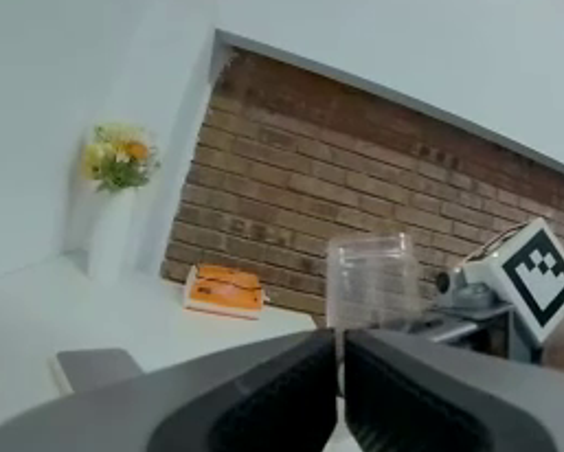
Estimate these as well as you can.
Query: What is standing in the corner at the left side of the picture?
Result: It is a white vase holding a bunch of yellow and orange flowers.
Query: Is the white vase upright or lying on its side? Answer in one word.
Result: Upright
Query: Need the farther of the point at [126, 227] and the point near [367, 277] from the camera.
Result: the point at [126, 227]
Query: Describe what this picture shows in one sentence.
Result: A tilted view past dark gripper fingers shows a white surface with a vase of flowers, an orange and white object and a grey object, with a clear plastic container and a black and white patterned marker to the right in front of a brick wall.
